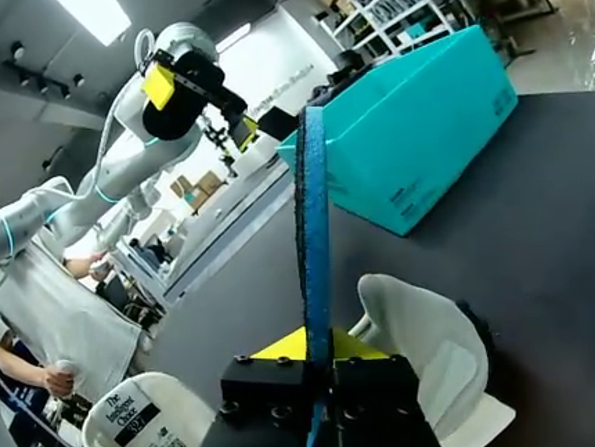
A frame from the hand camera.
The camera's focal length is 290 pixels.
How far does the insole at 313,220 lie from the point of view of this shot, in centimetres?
8.1 centimetres
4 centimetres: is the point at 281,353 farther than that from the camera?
Yep
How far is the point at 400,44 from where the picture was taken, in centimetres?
327.5 centimetres
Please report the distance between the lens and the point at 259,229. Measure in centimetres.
79.1 centimetres
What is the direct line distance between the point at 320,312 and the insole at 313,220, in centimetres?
2.9 centimetres
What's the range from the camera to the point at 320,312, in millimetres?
87 millimetres
